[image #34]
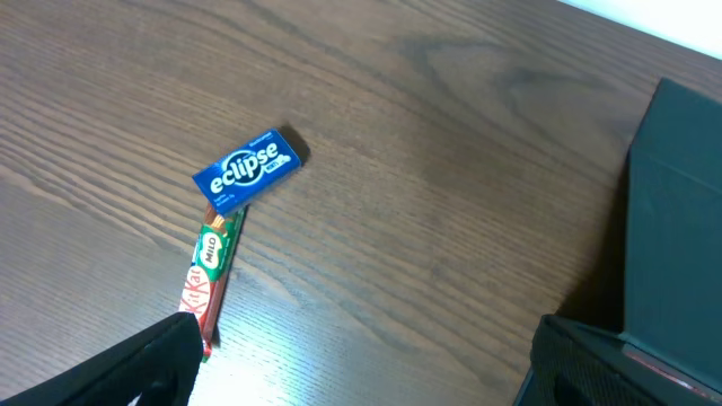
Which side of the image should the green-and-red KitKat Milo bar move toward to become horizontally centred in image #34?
right
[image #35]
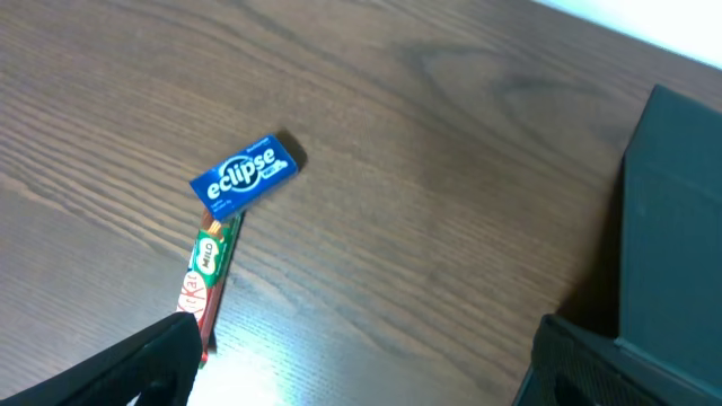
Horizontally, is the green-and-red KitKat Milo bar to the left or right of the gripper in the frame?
left
